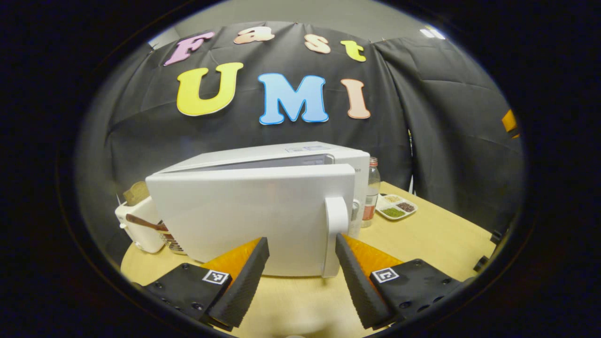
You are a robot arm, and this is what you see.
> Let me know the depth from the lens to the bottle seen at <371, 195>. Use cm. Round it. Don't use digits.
Thirty-seven centimetres
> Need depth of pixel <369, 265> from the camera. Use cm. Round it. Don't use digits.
Eight centimetres
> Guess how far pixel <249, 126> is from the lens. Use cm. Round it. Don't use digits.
Sixty-five centimetres
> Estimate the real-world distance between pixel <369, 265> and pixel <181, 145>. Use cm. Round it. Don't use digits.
Seventy-seven centimetres
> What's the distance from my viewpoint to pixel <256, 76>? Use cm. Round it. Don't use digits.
Sixty centimetres
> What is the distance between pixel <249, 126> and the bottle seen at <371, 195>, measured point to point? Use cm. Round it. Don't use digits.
Sixty centimetres
